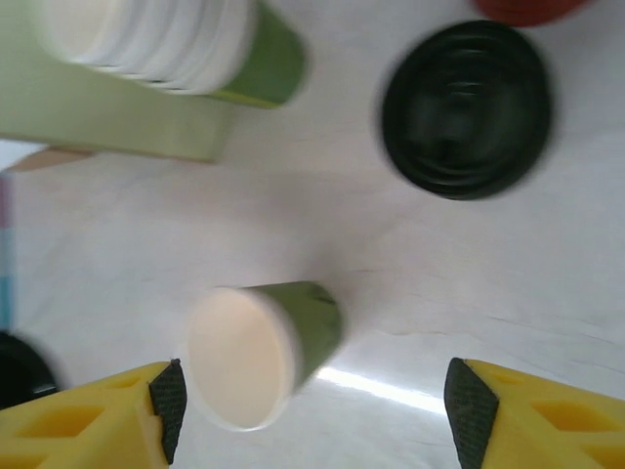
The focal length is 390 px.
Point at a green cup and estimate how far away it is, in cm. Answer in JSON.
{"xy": [265, 352], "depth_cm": 21.4}
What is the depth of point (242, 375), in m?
0.221
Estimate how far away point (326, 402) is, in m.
0.326
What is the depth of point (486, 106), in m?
0.208
